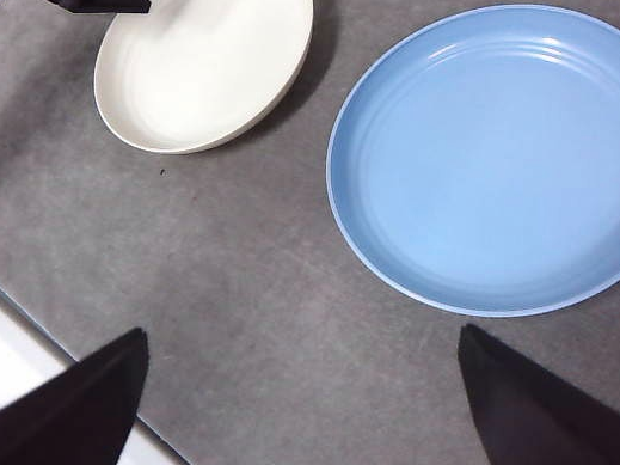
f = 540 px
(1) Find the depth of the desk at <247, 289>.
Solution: About 14.5 inches.
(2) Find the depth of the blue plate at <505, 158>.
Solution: About 13.1 inches.
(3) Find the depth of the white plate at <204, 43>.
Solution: About 17.9 inches.
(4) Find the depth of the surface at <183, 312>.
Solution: About 15.0 inches.
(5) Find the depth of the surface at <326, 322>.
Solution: About 13.5 inches.
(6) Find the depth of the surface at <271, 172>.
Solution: About 15.5 inches.
